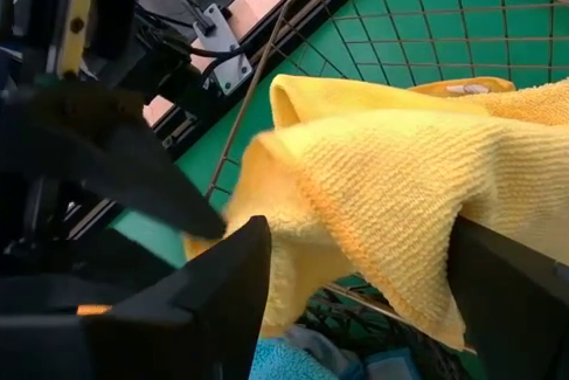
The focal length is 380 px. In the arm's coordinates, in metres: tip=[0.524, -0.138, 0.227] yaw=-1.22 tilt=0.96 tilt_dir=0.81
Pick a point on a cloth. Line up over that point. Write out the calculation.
Cloth: at (283, 361)
Spot straight below the gripper: (357, 234)
Gap right in the image ≈ -0.113 m
Gap up in the image ≈ -0.034 m
Image right, in the arm's axes = (cos(yaw), sin(yaw)) = (cos(-1.22), sin(-1.22)) = (0.344, -0.939)
Image up, in the arm's axes = (-sin(yaw), cos(yaw)) = (0.939, 0.344)
Move = gap right * image right + gap up * image up = -0.113 * (0.344, -0.939) + (-0.034) * (0.939, 0.344) = (-0.071, 0.094) m
Target = tip + move = (0.524, -0.138) + (-0.071, 0.094) = (0.453, -0.044) m
Length of the move = sqrt((-0.071)^2 + 0.094^2) = 0.118 m
Already lined up (within 0.02 m)? 0.118 >= 0.02, so no
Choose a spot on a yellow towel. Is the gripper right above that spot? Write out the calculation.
Yellow towel: at (380, 159)
Spot straight below the gripper: (357, 234)
Gap right in the image ≈ 0.015 m
Gap up in the image ≈ 0.015 m
Image right, in the arm's axes = (cos(yaw), sin(yaw)) = (cos(-1.22), sin(-1.22)) = (0.344, -0.939)
Image up, in the arm's axes = (-sin(yaw), cos(yaw)) = (0.939, 0.344)
Move = gap right * image right + gap up * image up = 0.015 * (0.344, -0.939) + 0.015 * (0.939, 0.344) = (0.019, -0.009) m
Target = tip + move = (0.524, -0.138) + (0.019, -0.009) = (0.543, -0.147) m
Length of the move = sqrt(0.019^2 + (-0.009)^2) = 0.021 m
Lined up (within 0.02 m)? 0.021 >= 0.02, so no
